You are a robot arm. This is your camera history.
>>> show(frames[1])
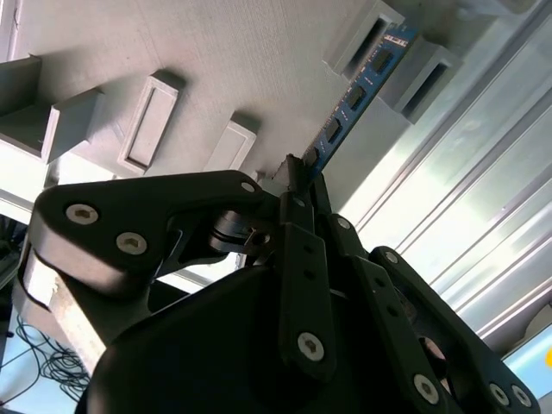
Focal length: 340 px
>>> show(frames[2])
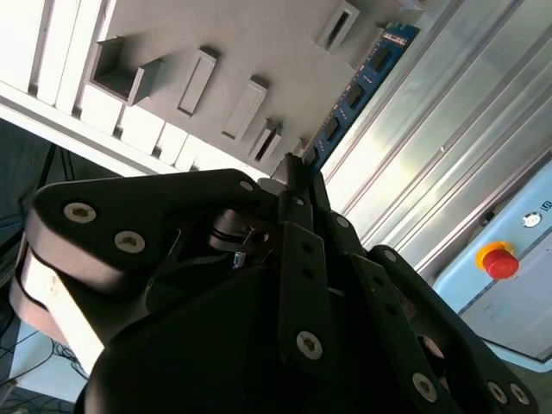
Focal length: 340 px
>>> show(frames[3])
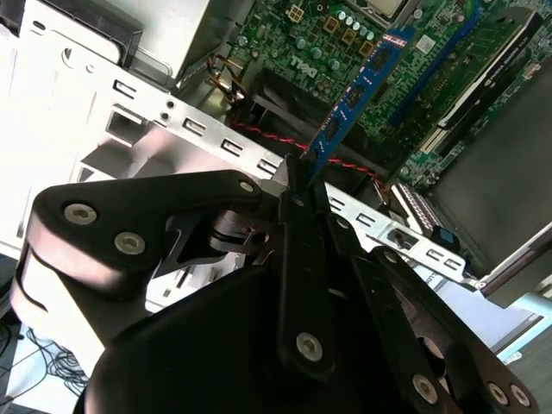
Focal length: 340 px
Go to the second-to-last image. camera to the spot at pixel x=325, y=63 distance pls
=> 28.2cm
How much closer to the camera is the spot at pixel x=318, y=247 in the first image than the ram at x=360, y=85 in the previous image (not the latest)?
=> 4.1cm
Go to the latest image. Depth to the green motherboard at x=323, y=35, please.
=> 29.3cm
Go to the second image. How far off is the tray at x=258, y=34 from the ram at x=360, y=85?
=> 16.4cm
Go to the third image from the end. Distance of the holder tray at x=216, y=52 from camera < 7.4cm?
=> No
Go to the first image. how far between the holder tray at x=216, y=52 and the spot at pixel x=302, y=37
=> 4.6cm
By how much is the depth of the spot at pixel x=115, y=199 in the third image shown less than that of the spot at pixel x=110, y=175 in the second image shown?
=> 118.9cm
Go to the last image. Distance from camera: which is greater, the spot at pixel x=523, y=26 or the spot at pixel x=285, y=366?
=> The spot at pixel x=523, y=26
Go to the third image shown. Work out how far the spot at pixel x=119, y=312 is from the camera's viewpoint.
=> 7.2cm
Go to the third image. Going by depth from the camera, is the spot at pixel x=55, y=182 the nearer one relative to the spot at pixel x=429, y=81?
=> No
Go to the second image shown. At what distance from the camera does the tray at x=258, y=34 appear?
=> 27.1cm
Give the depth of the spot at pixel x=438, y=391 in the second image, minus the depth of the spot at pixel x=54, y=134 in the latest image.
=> -28.9cm
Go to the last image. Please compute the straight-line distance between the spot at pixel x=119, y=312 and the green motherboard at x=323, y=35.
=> 28.8cm
